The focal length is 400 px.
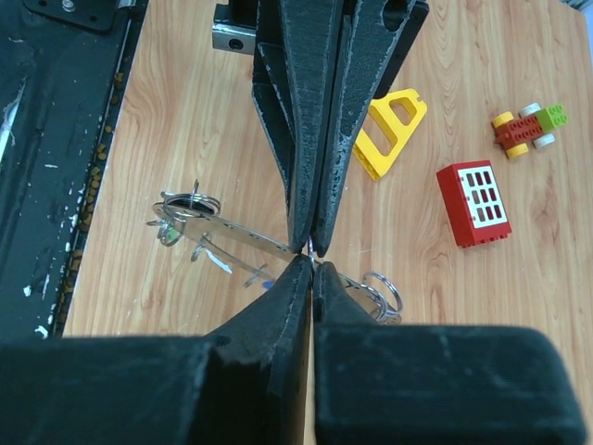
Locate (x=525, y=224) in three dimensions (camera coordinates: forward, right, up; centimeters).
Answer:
(52.1, 31.6, -0.3)

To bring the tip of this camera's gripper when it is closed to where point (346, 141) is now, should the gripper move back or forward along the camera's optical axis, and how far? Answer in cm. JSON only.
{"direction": "back", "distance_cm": 2.4}

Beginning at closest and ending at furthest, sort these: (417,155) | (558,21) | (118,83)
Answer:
(118,83) → (417,155) → (558,21)

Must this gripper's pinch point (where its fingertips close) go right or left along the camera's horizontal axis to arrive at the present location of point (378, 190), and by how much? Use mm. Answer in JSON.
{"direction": "right", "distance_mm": 89}

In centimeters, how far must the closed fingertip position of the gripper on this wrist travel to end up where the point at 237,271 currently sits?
24.5

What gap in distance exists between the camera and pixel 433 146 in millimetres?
499

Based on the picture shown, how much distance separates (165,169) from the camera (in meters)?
0.385

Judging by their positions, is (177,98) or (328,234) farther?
(177,98)

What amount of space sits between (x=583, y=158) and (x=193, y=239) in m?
0.611

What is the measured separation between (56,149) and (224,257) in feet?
0.561

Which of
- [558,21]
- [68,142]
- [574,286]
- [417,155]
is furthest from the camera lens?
[558,21]

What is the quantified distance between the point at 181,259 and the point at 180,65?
19.9 centimetres

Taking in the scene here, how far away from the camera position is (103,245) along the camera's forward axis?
35.3 centimetres

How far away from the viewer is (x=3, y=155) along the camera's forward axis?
343mm

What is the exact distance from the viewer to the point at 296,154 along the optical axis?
0.131m

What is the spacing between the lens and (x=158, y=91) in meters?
0.401

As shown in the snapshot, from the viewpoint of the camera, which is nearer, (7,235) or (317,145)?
(317,145)

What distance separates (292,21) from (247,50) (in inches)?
2.40

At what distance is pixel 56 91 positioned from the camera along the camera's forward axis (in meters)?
0.369

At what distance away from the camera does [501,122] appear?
1.725ft

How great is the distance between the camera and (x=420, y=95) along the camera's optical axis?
20.17 inches

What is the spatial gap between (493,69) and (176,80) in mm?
457

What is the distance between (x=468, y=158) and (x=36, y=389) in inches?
21.76

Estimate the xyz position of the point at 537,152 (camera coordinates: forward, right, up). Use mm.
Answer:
(564, 362, 105)

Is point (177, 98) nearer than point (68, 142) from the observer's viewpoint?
No

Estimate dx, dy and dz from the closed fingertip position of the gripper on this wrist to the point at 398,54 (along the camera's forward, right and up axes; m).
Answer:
(0.009, 0.035, 0.086)

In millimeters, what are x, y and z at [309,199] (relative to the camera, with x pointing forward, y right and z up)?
(129, 4, 7)
